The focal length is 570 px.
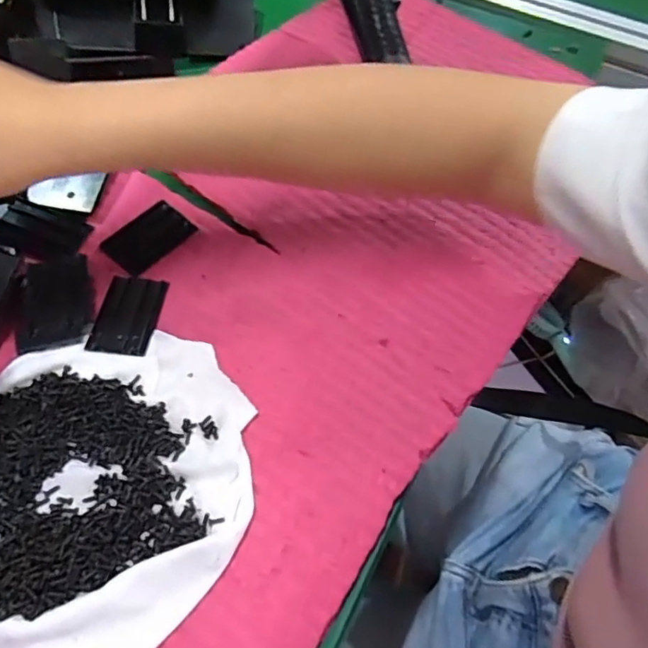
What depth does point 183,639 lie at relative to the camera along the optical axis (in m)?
0.264

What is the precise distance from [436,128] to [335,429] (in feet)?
0.560

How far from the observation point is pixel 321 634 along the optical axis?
268mm

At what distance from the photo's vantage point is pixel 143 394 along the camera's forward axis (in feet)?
1.047

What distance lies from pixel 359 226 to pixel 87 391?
0.658 ft

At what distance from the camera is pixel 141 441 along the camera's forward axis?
11.90 inches

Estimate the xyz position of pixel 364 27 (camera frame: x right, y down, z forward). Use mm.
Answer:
(31, -223, 426)

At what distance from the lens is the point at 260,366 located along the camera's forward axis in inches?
13.14

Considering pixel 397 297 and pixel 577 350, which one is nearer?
pixel 397 297

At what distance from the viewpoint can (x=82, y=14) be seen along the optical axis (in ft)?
1.516

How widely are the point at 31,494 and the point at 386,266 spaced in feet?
0.794

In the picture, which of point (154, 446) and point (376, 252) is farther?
point (376, 252)

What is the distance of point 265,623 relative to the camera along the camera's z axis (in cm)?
26.9

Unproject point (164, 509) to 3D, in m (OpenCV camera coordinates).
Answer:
(-0.080, 0.093, 0.287)

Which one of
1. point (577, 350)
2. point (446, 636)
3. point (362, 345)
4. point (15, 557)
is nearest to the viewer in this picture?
point (15, 557)

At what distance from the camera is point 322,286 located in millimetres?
362

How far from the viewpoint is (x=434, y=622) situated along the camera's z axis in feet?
1.471

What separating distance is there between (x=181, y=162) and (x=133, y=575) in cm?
20.3

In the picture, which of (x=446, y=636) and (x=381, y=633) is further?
(x=381, y=633)

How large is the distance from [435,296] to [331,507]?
0.147 metres

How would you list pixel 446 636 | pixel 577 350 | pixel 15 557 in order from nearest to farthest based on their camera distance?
pixel 15 557 → pixel 446 636 → pixel 577 350

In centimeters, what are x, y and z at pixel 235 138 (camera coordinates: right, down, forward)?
(-4.6, -9.6, 29.3)

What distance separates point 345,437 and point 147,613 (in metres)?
0.128
